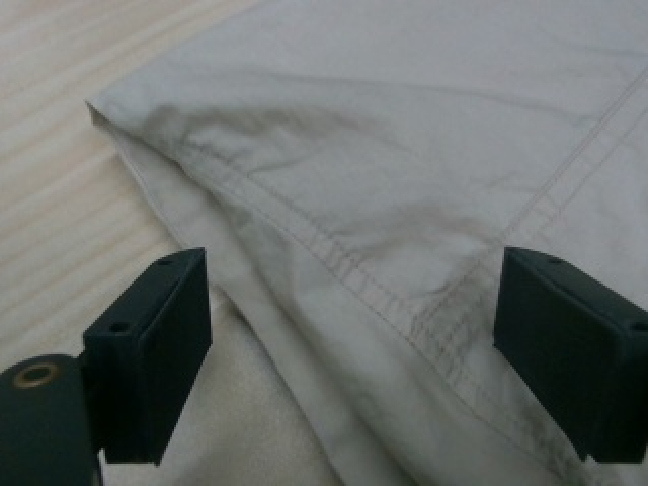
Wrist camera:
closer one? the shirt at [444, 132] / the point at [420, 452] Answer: The point at [420, 452].
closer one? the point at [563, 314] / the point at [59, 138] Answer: The point at [563, 314].
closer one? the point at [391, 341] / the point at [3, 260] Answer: The point at [391, 341].
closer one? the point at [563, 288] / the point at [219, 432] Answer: The point at [563, 288].
